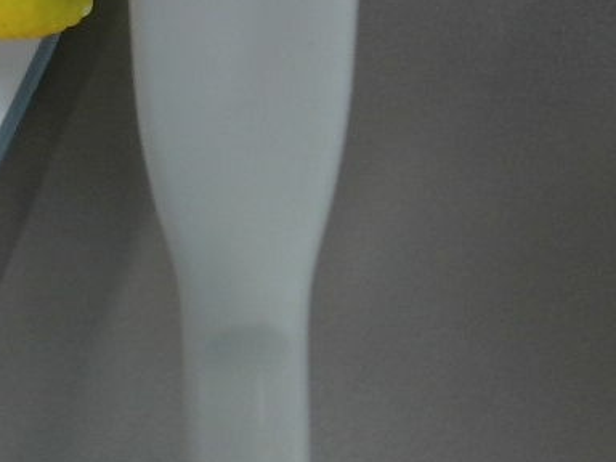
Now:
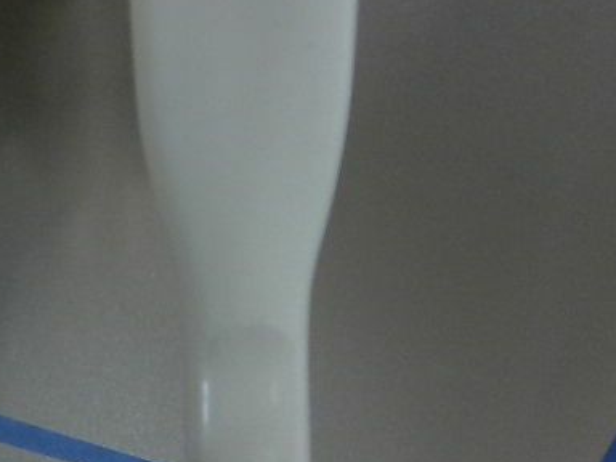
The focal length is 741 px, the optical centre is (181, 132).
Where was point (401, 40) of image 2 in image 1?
[491, 187]
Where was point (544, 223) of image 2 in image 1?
out of view
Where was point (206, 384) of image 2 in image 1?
moved
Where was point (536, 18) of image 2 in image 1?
out of view
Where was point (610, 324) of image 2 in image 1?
out of view
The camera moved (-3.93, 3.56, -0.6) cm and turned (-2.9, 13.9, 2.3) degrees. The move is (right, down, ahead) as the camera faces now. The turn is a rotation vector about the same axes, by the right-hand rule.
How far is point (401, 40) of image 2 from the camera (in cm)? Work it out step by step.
In image 1: (491, 187)
Lens distortion: small
Without the rotation = (491, 187) rotated by (2.9, -13.9, -2.3) degrees = (296, 139)
Parallax in x = 296 - 401 = -105 px
Pixels from centre = 296 - 181 = 115 px
Depth = (focal length * move right - pixels from centre * move ahead) / parallax = (741 * (-3.93) - 115 * (-0.6)) / (-105) = (-2912.13 - (-69)) / (-105) = -2843.13 / (-105) = 27.1 cm
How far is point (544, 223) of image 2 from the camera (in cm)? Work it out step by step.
In image 1: out of view, so can't triangulate
Estimated depth ≈ 29.0 cm
